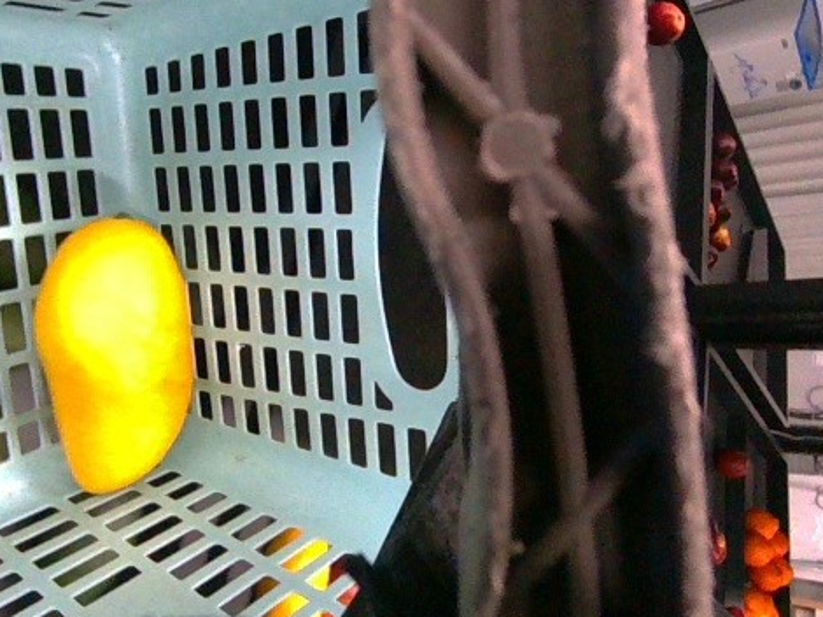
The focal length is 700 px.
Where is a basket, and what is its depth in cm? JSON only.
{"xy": [111, 30], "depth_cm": 30.5}
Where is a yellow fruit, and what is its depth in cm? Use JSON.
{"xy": [114, 309], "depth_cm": 28.8}
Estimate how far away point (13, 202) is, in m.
0.284
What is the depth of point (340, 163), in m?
0.269
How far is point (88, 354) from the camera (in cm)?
28.0
